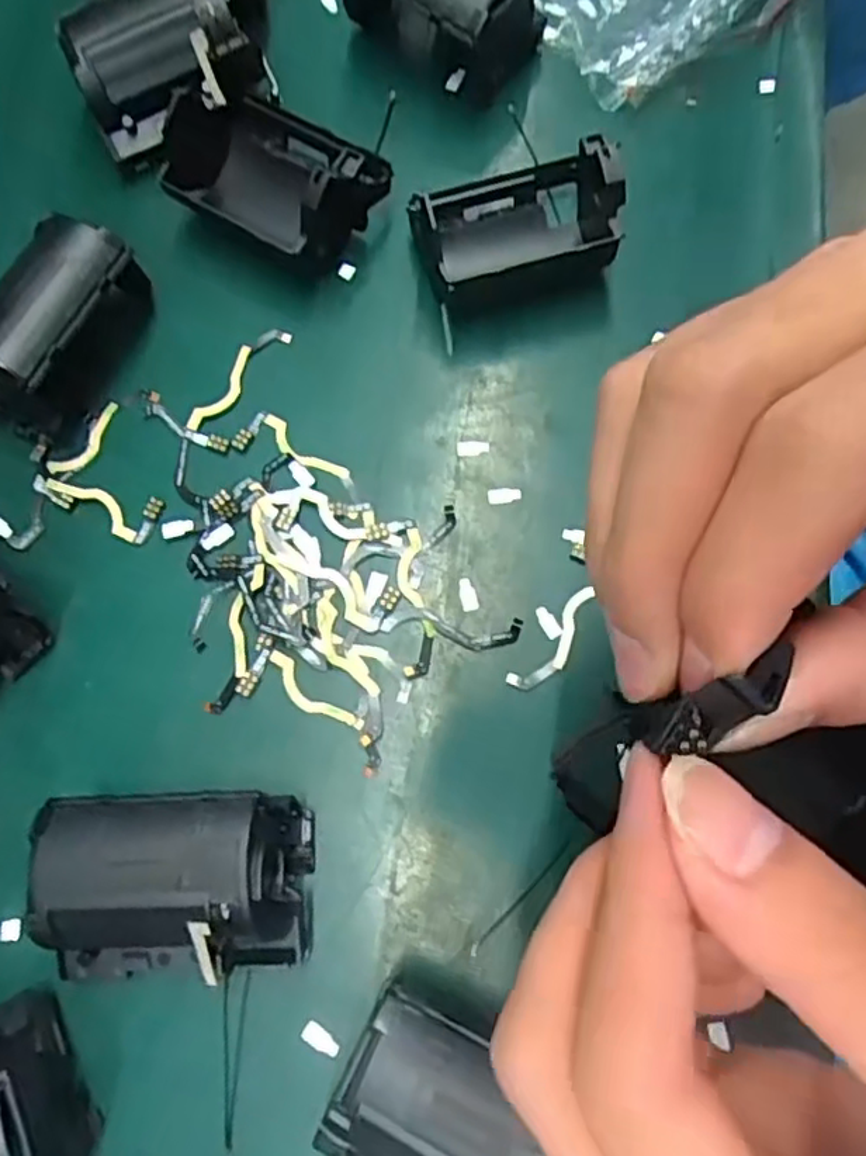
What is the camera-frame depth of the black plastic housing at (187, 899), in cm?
22.7
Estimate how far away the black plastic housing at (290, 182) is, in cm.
29.9
